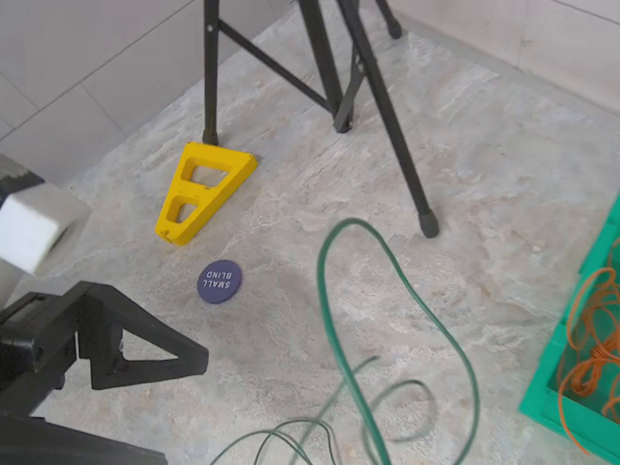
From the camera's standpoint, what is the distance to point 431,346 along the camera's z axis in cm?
35.4

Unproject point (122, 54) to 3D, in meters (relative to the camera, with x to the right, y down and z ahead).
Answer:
(-0.257, -0.232, 0.681)

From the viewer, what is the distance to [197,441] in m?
0.381

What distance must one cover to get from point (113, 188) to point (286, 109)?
244 millimetres

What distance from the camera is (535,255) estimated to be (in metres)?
0.365

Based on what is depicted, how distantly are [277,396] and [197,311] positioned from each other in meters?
0.133

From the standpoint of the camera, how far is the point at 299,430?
35.4 centimetres

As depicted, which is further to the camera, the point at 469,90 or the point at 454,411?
the point at 469,90

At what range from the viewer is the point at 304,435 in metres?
0.350

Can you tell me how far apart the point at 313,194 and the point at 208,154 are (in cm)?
15.1

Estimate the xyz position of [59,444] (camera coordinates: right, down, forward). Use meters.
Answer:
(-0.111, 0.091, 0.200)

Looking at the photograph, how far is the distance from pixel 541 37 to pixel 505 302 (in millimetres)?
319

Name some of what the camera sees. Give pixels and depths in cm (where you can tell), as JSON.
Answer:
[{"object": "yellow triangular wedge", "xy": [201, 189], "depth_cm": 52.9}, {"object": "purple disc", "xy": [219, 282], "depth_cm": 46.5}, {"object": "thin dark green cable", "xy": [323, 270]}]

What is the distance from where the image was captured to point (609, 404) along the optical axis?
0.877 ft

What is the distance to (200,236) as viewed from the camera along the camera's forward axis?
0.512 meters

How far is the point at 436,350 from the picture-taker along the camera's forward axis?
35.0cm

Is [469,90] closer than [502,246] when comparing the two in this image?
No

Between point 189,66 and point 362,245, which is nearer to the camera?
point 362,245
